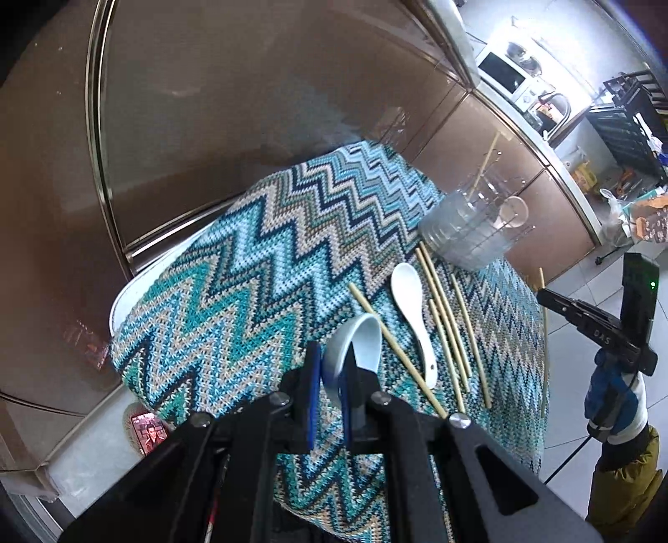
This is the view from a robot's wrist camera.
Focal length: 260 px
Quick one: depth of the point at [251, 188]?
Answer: 246 mm
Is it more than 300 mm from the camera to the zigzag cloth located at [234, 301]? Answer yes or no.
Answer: no
